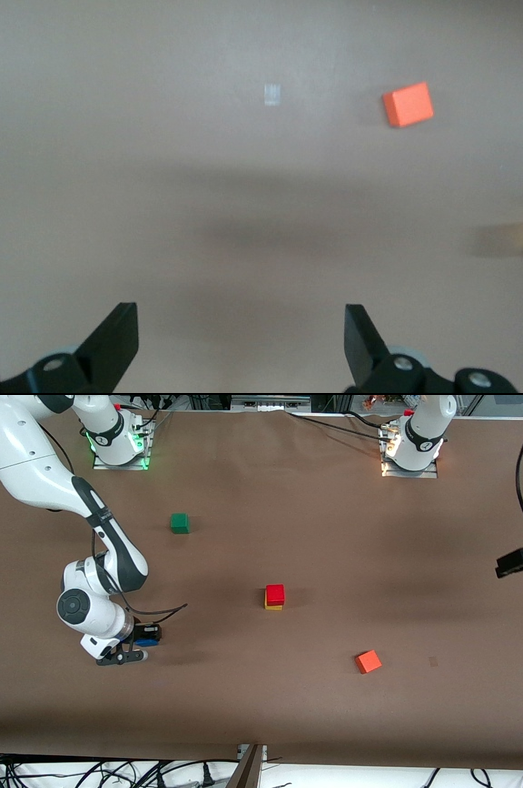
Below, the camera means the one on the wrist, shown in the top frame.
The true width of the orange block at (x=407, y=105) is 6.4 cm.
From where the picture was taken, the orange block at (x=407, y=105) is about 48.7 cm away.
